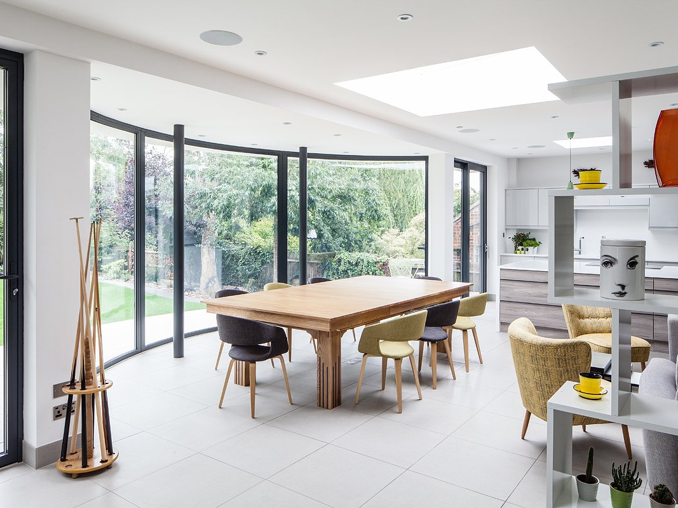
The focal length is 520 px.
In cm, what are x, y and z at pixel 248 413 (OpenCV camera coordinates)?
(-69, 121, 394)

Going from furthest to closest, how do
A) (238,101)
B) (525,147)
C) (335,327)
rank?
(525,147)
(238,101)
(335,327)

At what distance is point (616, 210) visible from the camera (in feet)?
29.6

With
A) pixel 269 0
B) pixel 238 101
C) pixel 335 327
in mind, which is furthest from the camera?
pixel 238 101

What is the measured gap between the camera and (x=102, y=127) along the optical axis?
5.06 metres

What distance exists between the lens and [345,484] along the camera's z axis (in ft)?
9.43

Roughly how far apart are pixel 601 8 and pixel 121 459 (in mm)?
3927

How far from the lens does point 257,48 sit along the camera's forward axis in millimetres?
3784

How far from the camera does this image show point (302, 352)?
232 inches

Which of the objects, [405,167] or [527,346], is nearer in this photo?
[527,346]

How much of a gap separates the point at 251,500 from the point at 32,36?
2.90m

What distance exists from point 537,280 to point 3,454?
224 inches

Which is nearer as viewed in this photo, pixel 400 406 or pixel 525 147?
pixel 400 406

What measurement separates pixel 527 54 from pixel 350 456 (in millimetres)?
3468

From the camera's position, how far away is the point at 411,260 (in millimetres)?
8850

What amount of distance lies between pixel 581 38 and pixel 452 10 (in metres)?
1.09

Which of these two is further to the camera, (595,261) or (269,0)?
(595,261)

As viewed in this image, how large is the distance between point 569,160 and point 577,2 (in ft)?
23.8

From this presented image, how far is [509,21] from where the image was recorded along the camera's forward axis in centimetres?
324

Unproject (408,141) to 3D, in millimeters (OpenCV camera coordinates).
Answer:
(926, -1485, 6895)

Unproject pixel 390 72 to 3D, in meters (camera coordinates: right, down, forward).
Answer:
(0.43, -1.50, 4.32)

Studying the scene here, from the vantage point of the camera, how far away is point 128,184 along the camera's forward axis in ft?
18.0

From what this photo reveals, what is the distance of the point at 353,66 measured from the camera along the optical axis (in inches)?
164
